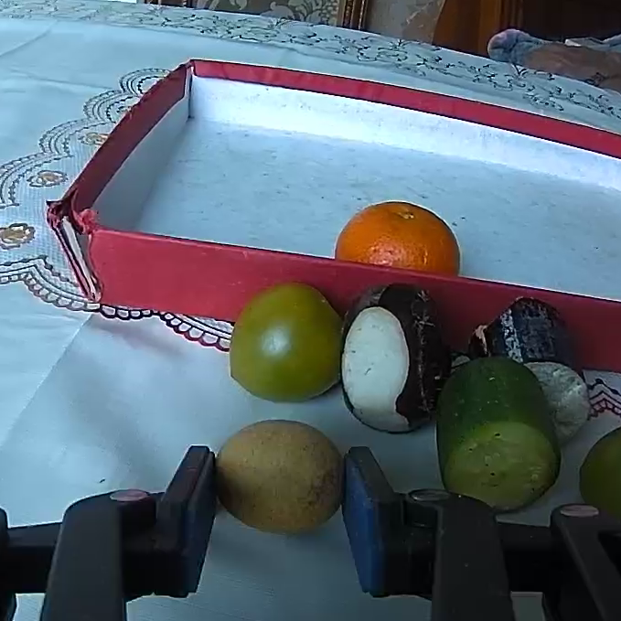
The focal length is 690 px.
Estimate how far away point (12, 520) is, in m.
0.151
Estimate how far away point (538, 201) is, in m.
0.344
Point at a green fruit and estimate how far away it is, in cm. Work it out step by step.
Pixel: (287, 328)
Edge pixels: (286, 283), (286, 401)
Apparent size = 401 - 283 = 118 px
Real size: about 3.3 cm
Distance = focal length * real size / apparent size = 690 * 3.3 / 118 = 19.3 cm
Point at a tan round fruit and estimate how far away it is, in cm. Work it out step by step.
Pixel: (277, 476)
Edge pixels: (278, 420), (278, 532)
Apparent size = 532 - 420 = 112 px
Real size: about 2.5 cm
Distance = focal length * real size / apparent size = 690 * 2.5 / 112 = 15.4 cm
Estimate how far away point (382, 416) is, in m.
0.182
